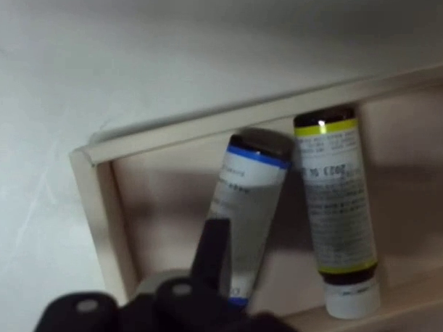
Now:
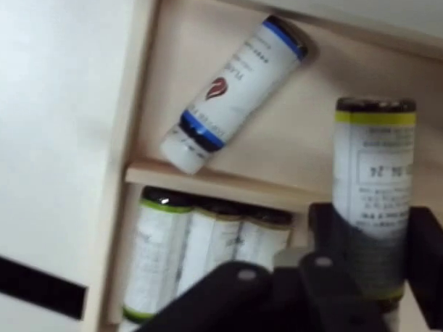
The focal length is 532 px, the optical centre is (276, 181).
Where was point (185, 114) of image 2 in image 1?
hidden
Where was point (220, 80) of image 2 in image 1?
hidden
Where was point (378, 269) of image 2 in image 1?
moved
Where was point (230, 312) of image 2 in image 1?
on the gripper
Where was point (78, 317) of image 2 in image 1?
out of view
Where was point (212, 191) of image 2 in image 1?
out of view
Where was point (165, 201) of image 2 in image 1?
out of view
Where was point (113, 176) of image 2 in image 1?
out of view
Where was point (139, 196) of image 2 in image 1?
out of view
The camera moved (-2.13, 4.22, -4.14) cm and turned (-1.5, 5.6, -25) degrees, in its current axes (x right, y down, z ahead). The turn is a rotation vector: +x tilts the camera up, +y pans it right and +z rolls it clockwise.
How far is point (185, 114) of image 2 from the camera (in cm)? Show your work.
In image 1: hidden, so can't triangulate
Estimated depth ≈ 23.2 cm
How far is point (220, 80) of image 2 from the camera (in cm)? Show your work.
In image 1: hidden, so can't triangulate
Estimated depth ≈ 22.7 cm
